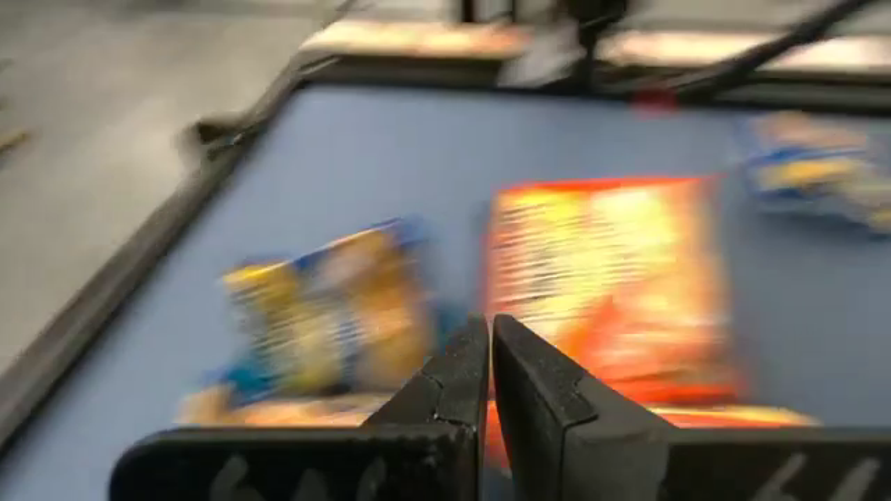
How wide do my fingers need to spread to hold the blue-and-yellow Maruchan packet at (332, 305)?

Approximately 10.9 cm.

